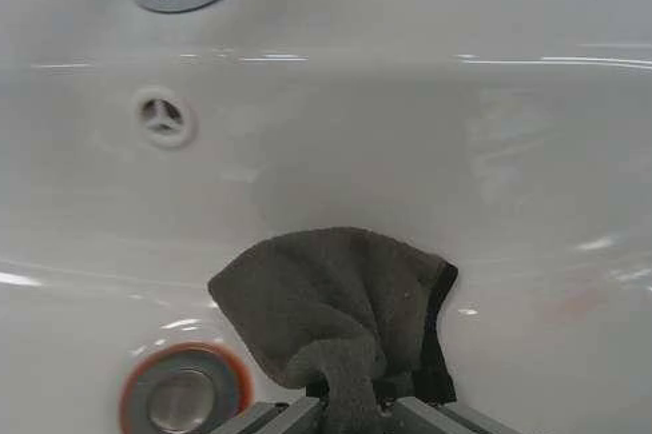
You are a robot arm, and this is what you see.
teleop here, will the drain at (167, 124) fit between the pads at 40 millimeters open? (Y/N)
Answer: Y
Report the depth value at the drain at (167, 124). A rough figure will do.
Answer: Approx. 207 millimeters
